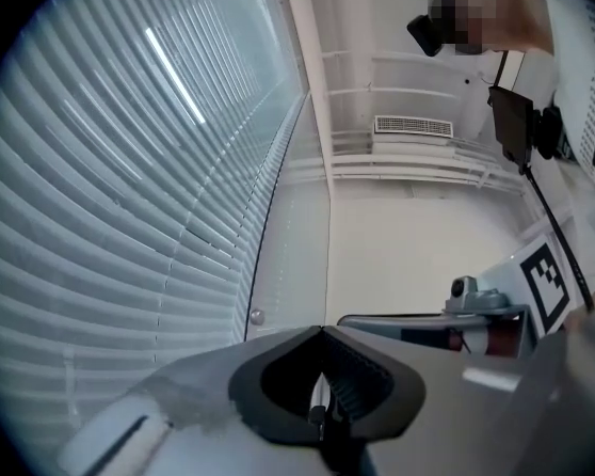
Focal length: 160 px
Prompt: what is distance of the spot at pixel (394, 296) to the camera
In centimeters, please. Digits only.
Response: 130.6

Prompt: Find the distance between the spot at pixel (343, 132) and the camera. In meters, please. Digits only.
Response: 1.415

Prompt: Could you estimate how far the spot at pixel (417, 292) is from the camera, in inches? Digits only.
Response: 49.5

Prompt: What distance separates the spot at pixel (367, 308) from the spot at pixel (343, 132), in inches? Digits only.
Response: 68.6

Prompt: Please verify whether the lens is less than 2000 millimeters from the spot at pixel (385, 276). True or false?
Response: true

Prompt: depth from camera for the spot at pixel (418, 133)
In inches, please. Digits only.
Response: 47.8

